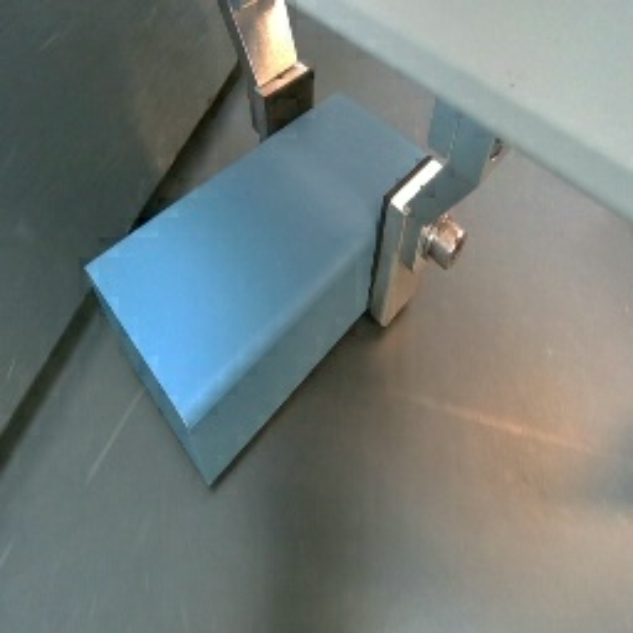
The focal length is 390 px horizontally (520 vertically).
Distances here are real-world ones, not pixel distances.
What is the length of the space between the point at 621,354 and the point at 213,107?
196 millimetres

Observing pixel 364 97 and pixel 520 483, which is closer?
pixel 520 483

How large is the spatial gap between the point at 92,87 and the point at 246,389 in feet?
0.357

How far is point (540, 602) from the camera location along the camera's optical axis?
0.329 ft

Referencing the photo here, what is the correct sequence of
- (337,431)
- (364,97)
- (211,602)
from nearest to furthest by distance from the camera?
(211,602) → (337,431) → (364,97)

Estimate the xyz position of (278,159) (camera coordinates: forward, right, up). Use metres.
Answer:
(0.139, -0.011, 0.043)

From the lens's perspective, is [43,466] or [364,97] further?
[364,97]

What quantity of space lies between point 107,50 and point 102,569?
5.53 inches

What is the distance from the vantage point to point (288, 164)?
13.7 cm

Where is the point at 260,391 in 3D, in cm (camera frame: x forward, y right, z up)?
(11.3, -1.4, -1.6)

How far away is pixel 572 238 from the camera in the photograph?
0.542 feet

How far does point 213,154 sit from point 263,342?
104mm

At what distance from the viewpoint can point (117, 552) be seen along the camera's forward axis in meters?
0.102

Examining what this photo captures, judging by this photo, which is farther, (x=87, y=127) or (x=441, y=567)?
(x=87, y=127)

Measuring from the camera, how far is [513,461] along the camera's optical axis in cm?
11.8

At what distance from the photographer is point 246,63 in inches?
5.54

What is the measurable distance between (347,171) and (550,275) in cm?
8.9

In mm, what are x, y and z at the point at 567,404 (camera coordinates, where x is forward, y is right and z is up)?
(128, 86, -21)

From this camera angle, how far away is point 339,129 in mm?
149

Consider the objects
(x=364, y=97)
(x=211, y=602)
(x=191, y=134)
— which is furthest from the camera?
(x=364, y=97)

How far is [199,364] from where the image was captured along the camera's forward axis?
99 mm

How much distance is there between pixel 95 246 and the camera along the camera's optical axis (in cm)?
13.5

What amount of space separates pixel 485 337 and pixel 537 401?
2.3 centimetres
